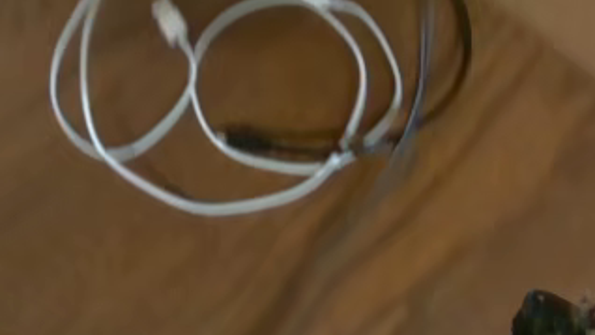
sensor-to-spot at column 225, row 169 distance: 13 inches.
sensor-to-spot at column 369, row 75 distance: 14 inches.
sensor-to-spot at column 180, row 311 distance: 13 inches.
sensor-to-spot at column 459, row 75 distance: 14 inches.
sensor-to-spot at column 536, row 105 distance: 14 inches.
